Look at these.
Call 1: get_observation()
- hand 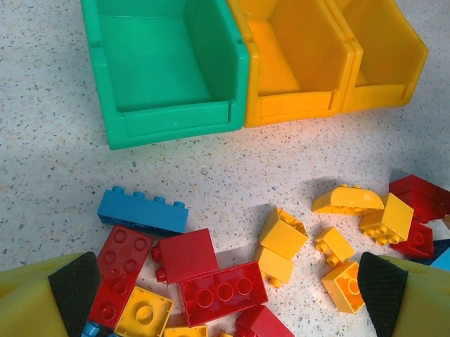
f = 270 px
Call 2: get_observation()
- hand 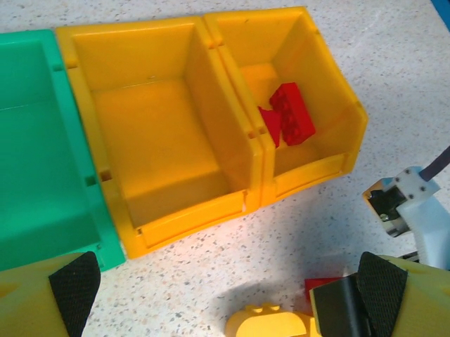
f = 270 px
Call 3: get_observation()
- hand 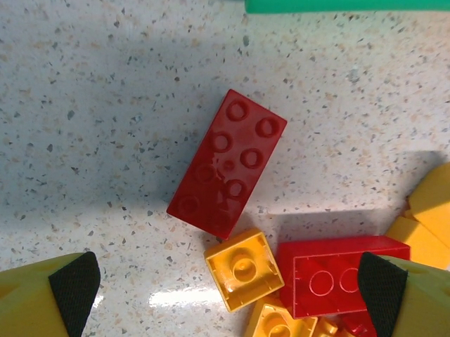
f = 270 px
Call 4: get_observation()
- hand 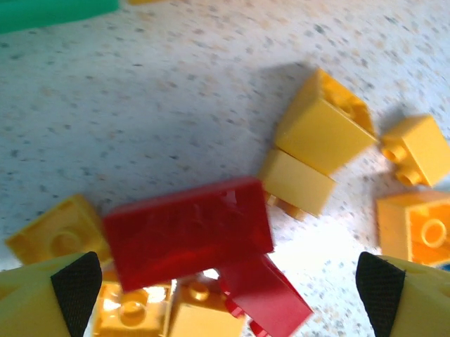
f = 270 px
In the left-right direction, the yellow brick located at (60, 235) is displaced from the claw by 3 inches left.
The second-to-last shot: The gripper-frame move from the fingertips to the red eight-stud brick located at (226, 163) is 0 inches left, 1 inch up and 2 inches forward.
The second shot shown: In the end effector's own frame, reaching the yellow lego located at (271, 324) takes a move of 1 inch right, 6 inches down and 3 inches forward.
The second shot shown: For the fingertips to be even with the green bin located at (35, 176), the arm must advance 5 inches.
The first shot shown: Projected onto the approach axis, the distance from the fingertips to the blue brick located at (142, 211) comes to 4 inches.
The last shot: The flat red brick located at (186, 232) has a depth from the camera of 4 inches.
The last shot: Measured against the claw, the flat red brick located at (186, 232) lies left.
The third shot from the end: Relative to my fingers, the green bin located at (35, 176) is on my left.
